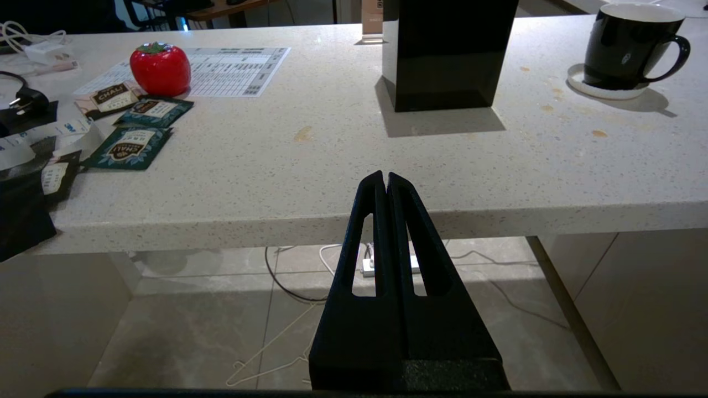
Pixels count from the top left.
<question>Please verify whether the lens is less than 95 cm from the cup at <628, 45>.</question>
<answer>Yep</answer>
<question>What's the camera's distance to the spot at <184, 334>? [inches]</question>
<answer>42.8 in</answer>
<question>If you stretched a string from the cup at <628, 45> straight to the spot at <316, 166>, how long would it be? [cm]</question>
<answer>41.7 cm</answer>
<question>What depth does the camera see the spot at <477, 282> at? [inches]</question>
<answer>45.4 in</answer>
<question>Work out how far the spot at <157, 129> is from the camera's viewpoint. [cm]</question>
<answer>39.6 cm</answer>
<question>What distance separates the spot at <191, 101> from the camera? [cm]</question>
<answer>46.3 cm</answer>
